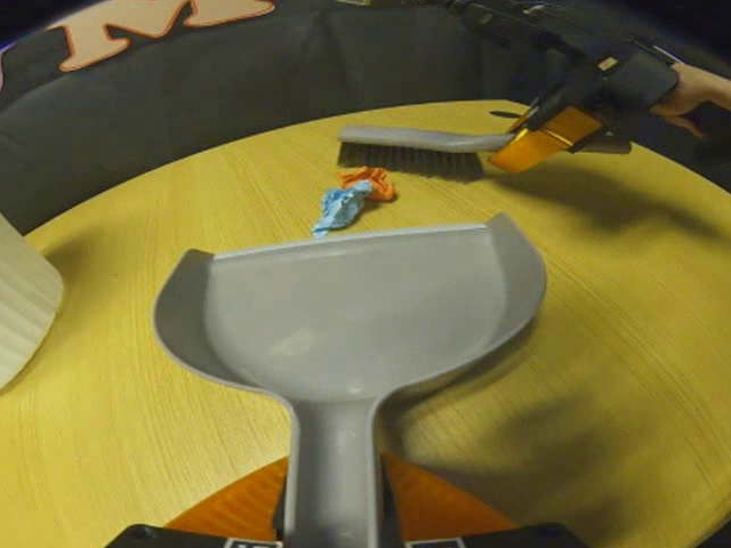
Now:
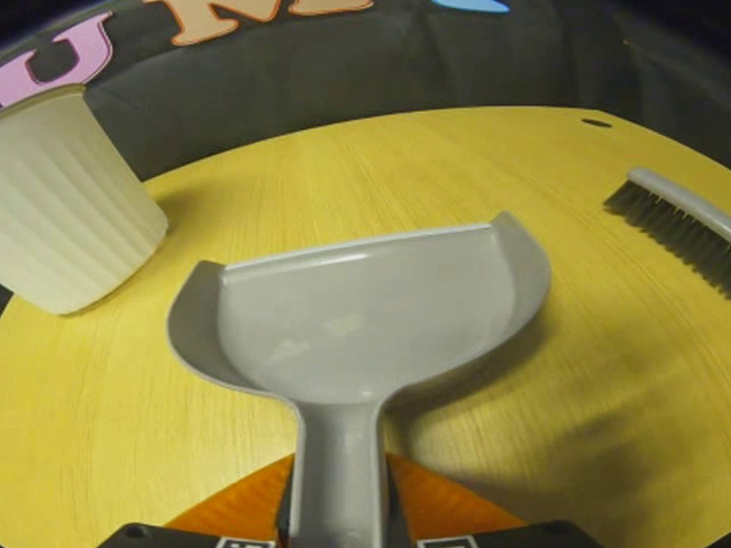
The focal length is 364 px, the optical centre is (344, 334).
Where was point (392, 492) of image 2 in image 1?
on the gripper
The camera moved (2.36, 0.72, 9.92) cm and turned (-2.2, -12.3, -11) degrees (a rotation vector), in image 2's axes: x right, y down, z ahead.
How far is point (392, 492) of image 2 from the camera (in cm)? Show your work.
Match in image 1: it moves with the camera, so can't triangulate
Depth ≈ 10.5 cm
